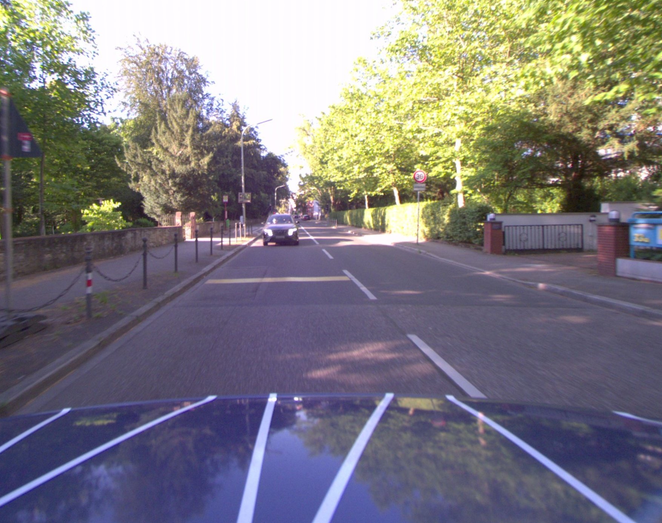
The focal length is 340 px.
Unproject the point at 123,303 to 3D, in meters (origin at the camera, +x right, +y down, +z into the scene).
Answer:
(-3.92, 0.80, 5.98)

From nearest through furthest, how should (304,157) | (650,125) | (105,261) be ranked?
(105,261), (650,125), (304,157)

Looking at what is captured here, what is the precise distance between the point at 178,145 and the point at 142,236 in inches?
382

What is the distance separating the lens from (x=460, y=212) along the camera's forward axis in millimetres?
15407

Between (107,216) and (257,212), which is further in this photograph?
(257,212)

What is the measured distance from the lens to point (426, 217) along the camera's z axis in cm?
1879

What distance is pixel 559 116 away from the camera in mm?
14085

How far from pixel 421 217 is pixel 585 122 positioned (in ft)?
25.0

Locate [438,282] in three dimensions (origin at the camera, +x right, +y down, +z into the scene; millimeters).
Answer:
(2389, 442, 8757)

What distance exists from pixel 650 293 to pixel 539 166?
7610 millimetres

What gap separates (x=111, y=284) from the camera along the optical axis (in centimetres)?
732

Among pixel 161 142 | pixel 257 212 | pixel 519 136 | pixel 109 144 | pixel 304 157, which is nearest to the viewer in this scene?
pixel 519 136

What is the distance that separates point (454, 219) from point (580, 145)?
528 centimetres

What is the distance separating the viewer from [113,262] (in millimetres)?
10394

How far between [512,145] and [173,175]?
18907 mm

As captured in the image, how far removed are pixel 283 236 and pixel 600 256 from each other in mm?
12018

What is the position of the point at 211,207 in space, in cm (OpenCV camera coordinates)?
(-1146, -505, 3050)

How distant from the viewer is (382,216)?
27223 millimetres

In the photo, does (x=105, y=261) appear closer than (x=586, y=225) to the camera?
Yes

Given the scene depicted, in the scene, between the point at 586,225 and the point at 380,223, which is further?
the point at 380,223

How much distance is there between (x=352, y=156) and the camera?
30.1m

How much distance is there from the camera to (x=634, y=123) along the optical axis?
14.1 meters

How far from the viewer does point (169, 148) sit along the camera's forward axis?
72.0ft
